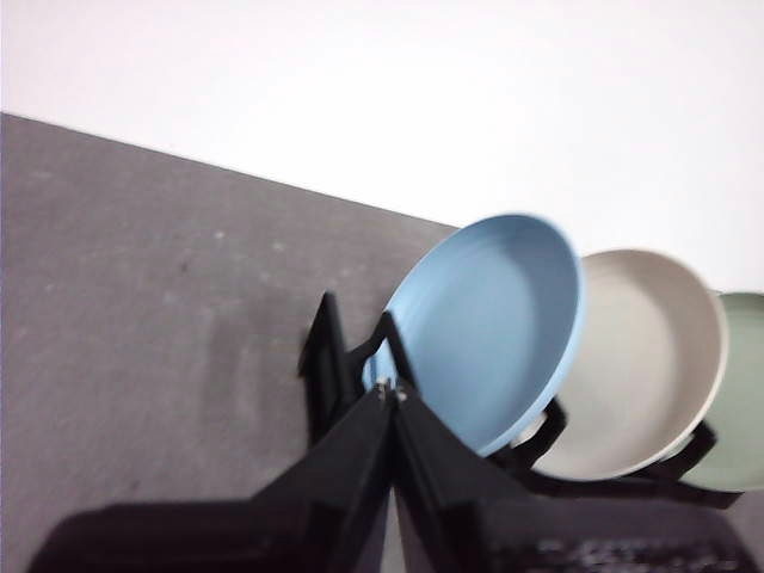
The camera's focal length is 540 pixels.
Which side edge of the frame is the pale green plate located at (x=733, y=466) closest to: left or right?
right
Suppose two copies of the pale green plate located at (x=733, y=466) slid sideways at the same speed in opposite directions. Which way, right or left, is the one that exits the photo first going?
right
